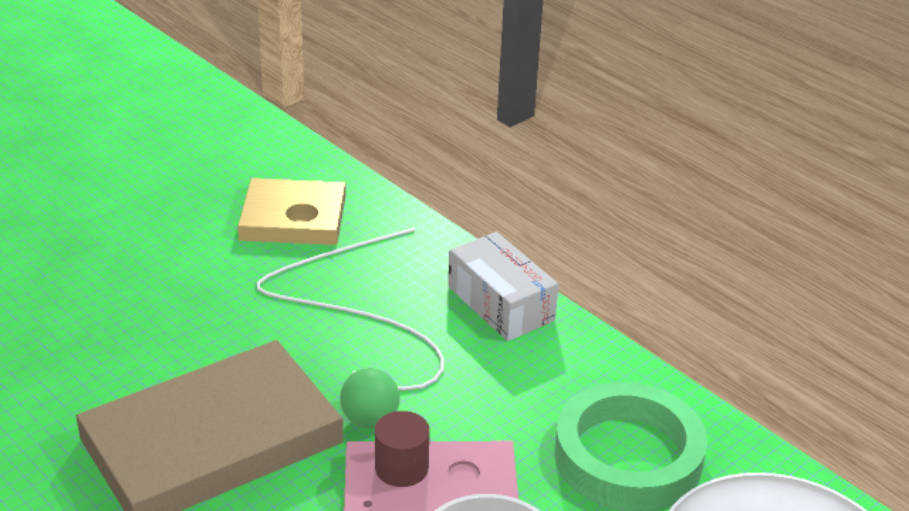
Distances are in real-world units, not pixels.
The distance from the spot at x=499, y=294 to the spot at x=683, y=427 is 180 mm.
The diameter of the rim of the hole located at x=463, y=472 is 22 mm.
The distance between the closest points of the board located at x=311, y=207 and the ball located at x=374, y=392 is 194 mm.
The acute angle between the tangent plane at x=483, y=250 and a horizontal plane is 0 deg.
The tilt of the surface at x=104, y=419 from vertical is 90 deg.
